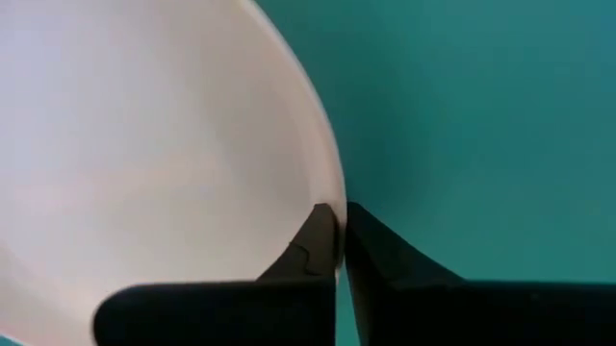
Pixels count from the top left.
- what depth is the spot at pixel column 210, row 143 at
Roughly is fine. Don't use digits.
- one hundred fifteen millimetres
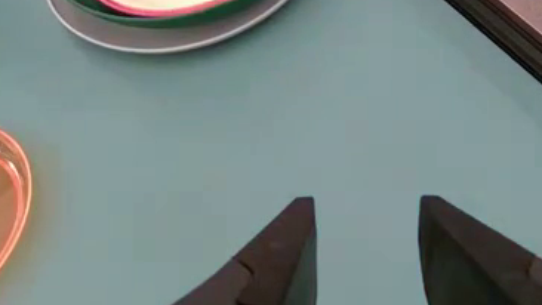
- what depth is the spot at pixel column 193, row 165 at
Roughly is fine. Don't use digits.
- three hundred fifty-two millimetres
